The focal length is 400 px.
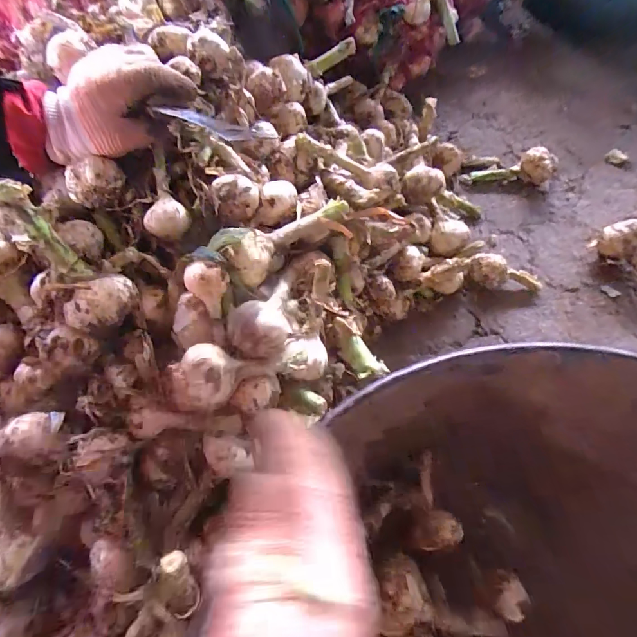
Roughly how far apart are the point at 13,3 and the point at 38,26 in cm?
32.7

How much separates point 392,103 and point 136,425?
2.161 ft

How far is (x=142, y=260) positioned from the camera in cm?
35.3

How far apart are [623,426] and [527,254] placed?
30.5 centimetres

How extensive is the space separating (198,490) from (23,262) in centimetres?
29.1

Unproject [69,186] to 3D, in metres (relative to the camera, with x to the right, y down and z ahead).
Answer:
(-0.226, -0.121, 0.334)

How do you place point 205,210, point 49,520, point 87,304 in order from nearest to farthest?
point 87,304
point 205,210
point 49,520

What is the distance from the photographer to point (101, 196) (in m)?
0.34

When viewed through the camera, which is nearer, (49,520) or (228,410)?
(228,410)

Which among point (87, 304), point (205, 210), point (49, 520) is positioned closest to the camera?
point (87, 304)

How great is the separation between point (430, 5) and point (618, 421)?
64.8 cm

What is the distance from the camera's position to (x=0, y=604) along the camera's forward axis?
16.29 inches

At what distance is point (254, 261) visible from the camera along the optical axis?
1.131 feet

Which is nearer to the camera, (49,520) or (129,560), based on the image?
(129,560)

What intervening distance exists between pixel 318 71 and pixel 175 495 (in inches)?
21.18

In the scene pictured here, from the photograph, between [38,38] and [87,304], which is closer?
[87,304]

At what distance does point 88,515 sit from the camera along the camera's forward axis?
411 millimetres

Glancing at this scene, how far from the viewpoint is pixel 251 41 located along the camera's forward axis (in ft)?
2.14

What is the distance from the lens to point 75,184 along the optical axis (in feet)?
1.09

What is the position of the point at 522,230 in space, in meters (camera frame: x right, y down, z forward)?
(0.340, -0.154, 0.682)

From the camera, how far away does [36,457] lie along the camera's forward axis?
35.6 cm

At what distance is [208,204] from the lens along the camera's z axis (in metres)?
0.36

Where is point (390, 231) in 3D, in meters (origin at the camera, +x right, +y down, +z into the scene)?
(0.074, -0.094, 0.417)
